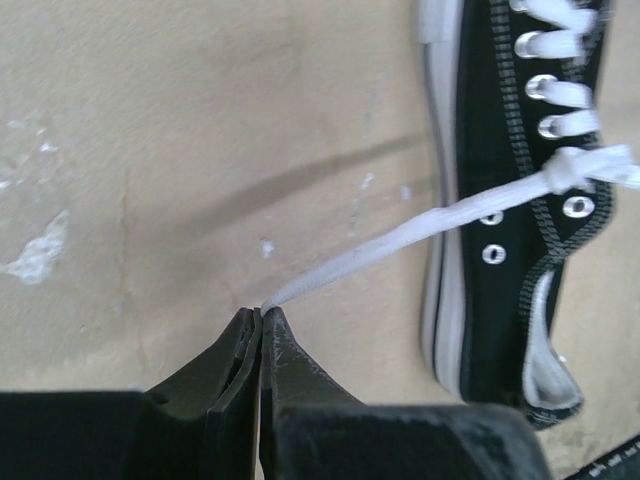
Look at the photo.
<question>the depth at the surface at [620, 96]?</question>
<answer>25.3 centimeters.</answer>
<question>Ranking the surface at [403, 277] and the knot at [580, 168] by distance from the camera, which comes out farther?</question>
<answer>The surface at [403, 277] is farther.</answer>
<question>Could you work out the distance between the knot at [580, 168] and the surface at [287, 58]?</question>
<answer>Somewhere around 12.1 centimeters.</answer>
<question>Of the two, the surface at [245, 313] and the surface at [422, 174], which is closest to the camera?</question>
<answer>Closer: the surface at [245, 313]</answer>
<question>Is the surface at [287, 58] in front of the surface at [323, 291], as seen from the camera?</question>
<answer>yes</answer>
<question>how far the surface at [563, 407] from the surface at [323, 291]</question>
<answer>About 11.0 centimeters, straight-line.</answer>
